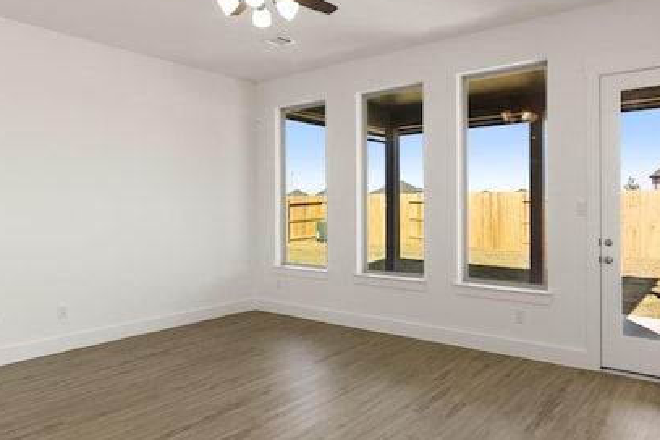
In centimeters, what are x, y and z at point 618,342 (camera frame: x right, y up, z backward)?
(233, -98, -372)

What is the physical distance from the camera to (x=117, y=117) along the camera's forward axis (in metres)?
5.38

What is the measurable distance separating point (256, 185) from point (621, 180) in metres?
4.48

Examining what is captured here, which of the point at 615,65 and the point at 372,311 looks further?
the point at 372,311

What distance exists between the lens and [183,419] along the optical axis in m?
3.30

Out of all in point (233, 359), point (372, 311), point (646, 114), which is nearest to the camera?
point (646, 114)

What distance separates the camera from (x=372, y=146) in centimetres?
572

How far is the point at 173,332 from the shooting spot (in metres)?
5.60

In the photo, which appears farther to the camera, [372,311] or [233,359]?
[372,311]

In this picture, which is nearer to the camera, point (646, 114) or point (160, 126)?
point (646, 114)

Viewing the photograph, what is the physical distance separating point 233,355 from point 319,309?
1475 millimetres

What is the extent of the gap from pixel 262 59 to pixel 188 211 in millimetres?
1986

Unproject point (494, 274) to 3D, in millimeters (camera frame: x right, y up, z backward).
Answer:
(1647, -541, -4738)

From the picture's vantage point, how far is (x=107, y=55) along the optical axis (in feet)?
17.3

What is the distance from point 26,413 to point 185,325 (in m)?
2.38

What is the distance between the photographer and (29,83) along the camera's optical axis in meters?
4.79

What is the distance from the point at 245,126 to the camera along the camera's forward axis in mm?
6567

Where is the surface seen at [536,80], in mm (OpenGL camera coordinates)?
(1957, 1324, -4441)

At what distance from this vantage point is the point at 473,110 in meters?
4.91

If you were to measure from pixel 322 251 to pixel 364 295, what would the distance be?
92 cm

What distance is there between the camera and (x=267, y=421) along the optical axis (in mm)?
3200

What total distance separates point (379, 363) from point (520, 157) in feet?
7.79

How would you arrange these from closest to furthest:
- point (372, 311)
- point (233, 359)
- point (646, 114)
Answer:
point (646, 114) < point (233, 359) < point (372, 311)
